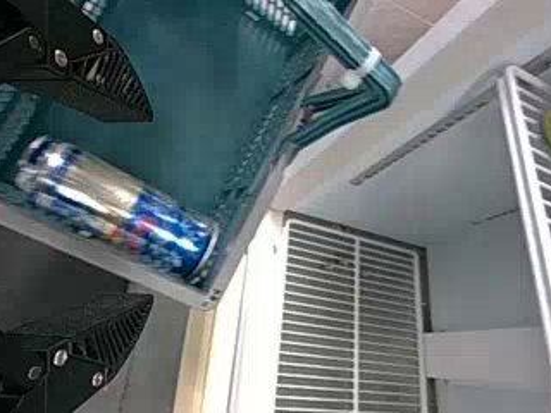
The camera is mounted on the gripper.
When you look at this picture and think about how far things are from the camera, which would you say is nearer, the spot at pixel column 102, row 47 or the spot at pixel column 410, row 370?
Answer:
the spot at pixel column 102, row 47
When you look at this picture and think about how far things are from the camera, which would you say is nearer, the spot at pixel column 453, row 55 or the spot at pixel column 482, row 360?
Answer:
the spot at pixel column 453, row 55
When you look at this picture and think about how far things are from the camera, which would you say is nearer, the spot at pixel column 40, row 86 or the spot at pixel column 279, row 346?
Answer:
the spot at pixel column 40, row 86
Tell me how far into the scene the spot at pixel column 28, row 379 sits, measured from the camera.
Answer:
4.3 inches
How far is it from the spot at pixel column 28, row 379 over to the spot at pixel column 102, row 47?
Answer:
4.6 inches
